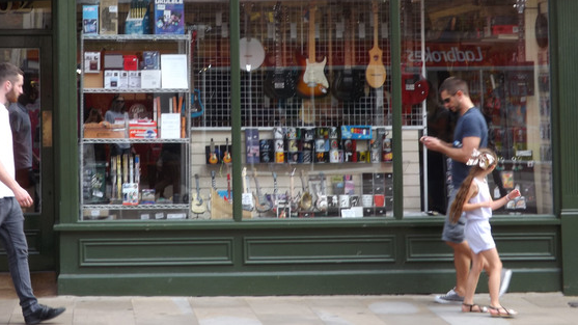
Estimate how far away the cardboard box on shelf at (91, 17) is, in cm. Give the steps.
Edges: (90, 4), (90, 34)
Physical size ≈ 27.3 cm
Size in the image = 34 − 4 = 30 px
Focal length ≈ 940 px
Depth = focal length × physical size / size in the image = 940 × 27.3 / 30 = 855.4 cm
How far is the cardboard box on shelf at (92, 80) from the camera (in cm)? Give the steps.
Edges: (82, 80), (103, 80)
Physical size ≈ 18.6 cm
Size in the image = 103 − 82 = 21 px
Depth = focal length × physical size / size in the image = 940 × 18.6 / 21 = 832.6 cm
